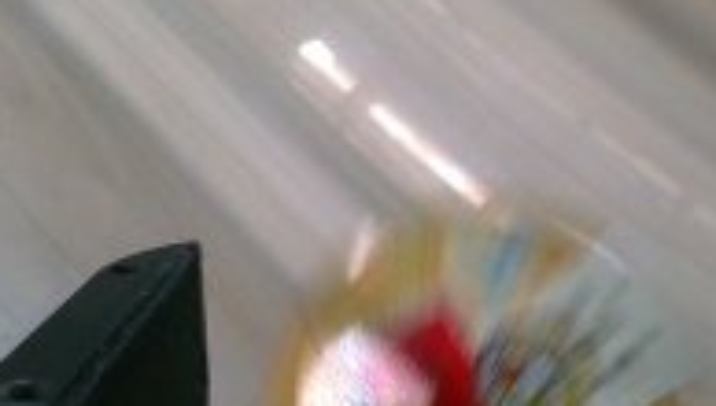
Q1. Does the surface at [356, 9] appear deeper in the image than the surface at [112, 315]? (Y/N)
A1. Y

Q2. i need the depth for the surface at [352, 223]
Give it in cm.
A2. around 22.5 cm

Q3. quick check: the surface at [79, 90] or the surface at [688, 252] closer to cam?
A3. the surface at [688, 252]

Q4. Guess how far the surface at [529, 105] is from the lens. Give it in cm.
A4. around 23.6 cm

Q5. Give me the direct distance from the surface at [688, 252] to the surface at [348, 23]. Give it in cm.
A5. around 12.2 cm

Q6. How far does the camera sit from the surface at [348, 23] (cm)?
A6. around 25.2 cm

